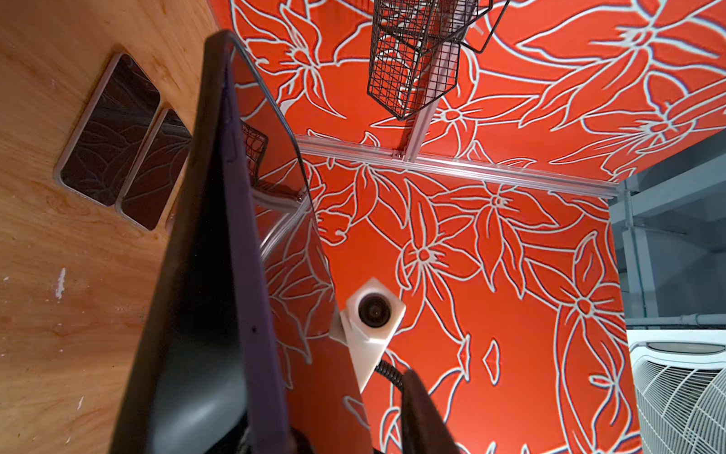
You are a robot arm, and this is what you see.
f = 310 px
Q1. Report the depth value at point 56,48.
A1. 24.5 centimetres

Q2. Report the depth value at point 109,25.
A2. 29.1 centimetres

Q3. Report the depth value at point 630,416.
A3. 70.6 centimetres

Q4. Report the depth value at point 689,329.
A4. 172.0 centimetres

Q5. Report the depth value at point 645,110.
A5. 58.7 centimetres

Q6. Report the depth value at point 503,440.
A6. 68.0 centimetres

